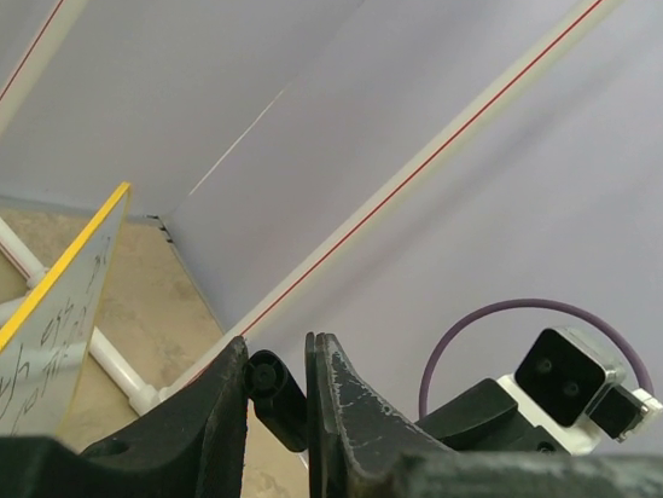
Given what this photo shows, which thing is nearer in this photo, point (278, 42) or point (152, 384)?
point (152, 384)

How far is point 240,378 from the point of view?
4.08 inches

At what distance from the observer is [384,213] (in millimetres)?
490

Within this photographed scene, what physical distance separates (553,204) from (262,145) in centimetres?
49.3

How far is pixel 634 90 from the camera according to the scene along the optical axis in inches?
26.35

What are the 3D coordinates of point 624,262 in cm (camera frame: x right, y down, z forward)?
(37.2, 1.8, 66.6)

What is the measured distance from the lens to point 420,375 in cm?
77.7

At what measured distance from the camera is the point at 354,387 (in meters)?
0.100

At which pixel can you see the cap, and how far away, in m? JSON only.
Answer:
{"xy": [274, 388], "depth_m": 0.129}

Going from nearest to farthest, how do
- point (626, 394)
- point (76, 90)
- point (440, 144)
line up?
point (626, 394), point (440, 144), point (76, 90)

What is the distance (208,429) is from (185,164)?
0.882 metres

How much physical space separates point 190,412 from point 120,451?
1.9cm

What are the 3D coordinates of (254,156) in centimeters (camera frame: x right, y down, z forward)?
(-14.0, -16.6, 93.7)

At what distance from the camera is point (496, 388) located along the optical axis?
0.273m

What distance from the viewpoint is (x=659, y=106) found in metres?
0.657

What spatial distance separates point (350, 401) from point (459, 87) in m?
0.754

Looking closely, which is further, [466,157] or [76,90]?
[466,157]

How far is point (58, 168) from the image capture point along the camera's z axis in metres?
0.739
